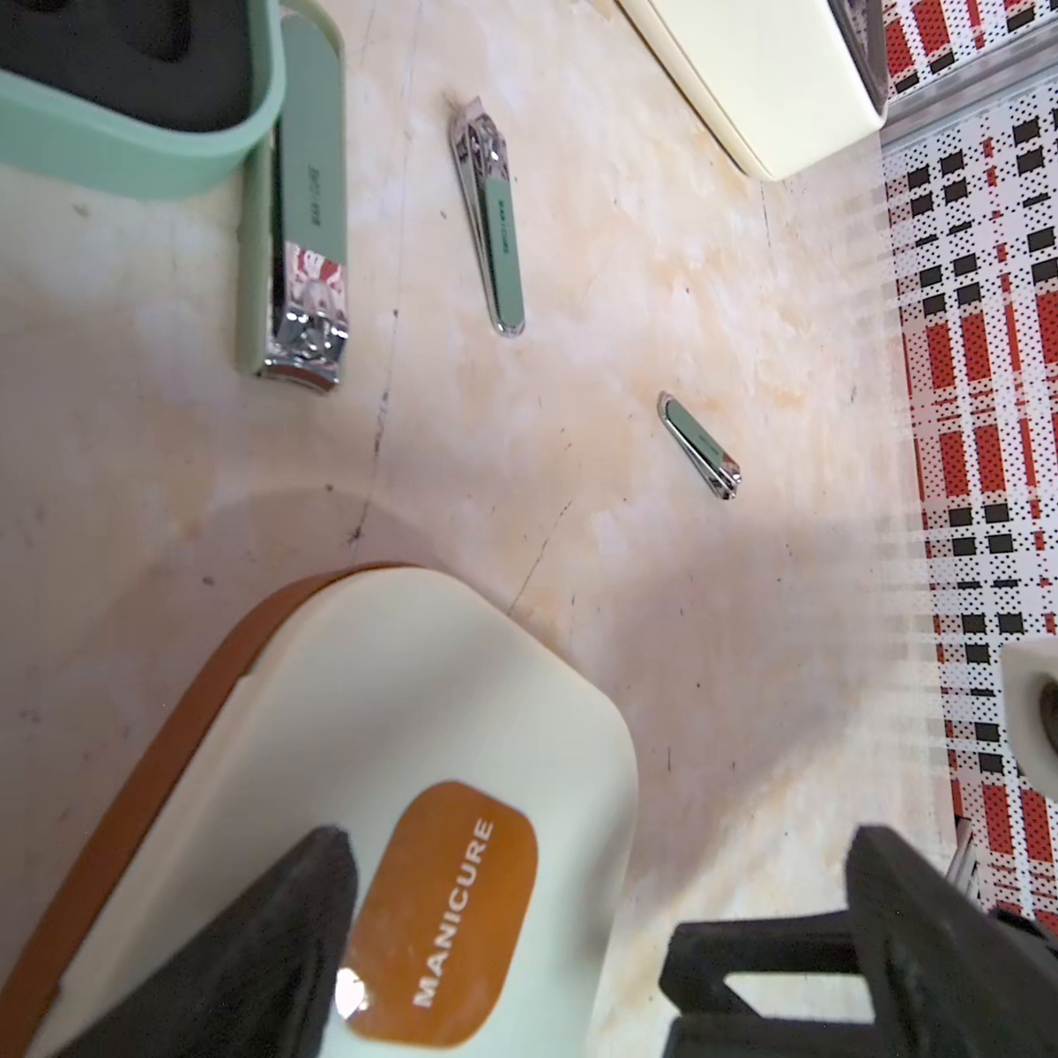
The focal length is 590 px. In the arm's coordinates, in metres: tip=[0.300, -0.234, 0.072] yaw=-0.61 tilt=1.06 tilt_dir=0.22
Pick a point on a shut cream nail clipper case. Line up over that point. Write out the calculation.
Shut cream nail clipper case: at (382, 778)
Going straight down, the gripper lands at: (447, 822)
Error right in the image: about -0.015 m
Error up in the image: about 0.009 m
Image right, in the arm's axes = (cos(yaw), sin(yaw)) = (cos(-0.61), sin(-0.61)) = (0.820, -0.573)
Image up, in the arm's axes = (-sin(yaw), cos(yaw)) = (0.573, 0.820)
Move = error right * image right + error up * image up = -0.015 * (0.820, -0.573) + 0.009 * (0.573, 0.820) = (-0.007, 0.016) m
Target = tip + move = (0.300, -0.234) + (-0.007, 0.016) = (0.293, -0.218) m
Distance to move = sqrt((-0.007)^2 + 0.016^2) = 0.017 m
Lined up to begin with (within 0.02 m)? 0.017 < 0.02, so yes
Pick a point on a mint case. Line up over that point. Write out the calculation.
Mint case: at (17, 91)
Going straight down, the gripper lands at: (447, 822)
Error right in the image: about -0.080 m
Error up in the image: about 0.100 m
Image right, in the arm's axes = (cos(yaw), sin(yaw)) = (cos(-0.61), sin(-0.61)) = (0.820, -0.573)
Image up, in the arm's axes = (-sin(yaw), cos(yaw)) = (0.573, 0.820)
Move = error right * image right + error up * image up = -0.080 * (0.820, -0.573) + 0.100 * (0.573, 0.820) = (-0.008, 0.128) m
Target = tip + move = (0.300, -0.234) + (-0.008, 0.128) = (0.292, -0.106) m
Distance to move = sqrt((-0.008)^2 + 0.128^2) = 0.128 m
Lined up to begin with (within 0.02 m)? 0.128 >= 0.02, so no
